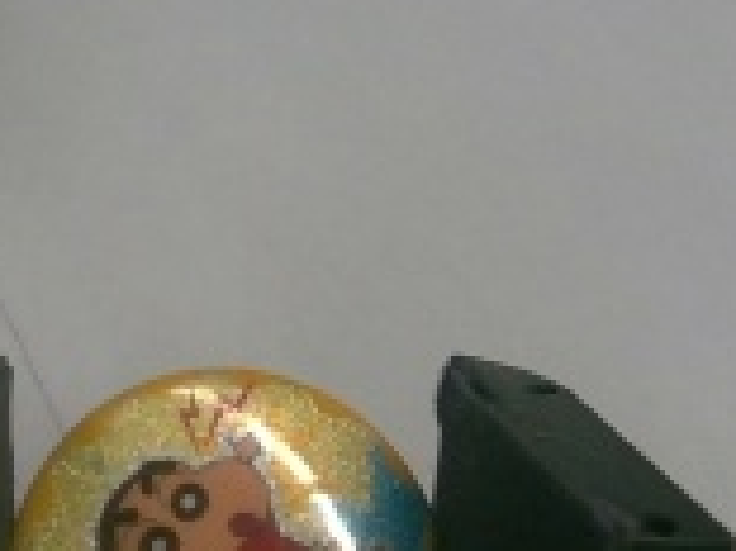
The camera sees the spot at 462,477 at a depth of 8.8 cm.
Of the spot at 586,159 and the spot at 206,477, the one farther from the camera is the spot at 586,159.
The camera sees the spot at 728,292 at a depth of 19.1 cm.
The range from the camera to the spot at 538,444 is 8.2 cm.
The actual distance between the spot at 458,282 and the spot at 206,477 is close to 10.1 cm.
Seen from the camera, the spot at 548,225 lies at a depth of 19.3 cm.
distance from the spot at 728,292 to the spot at 538,444 is roughly 11.9 cm
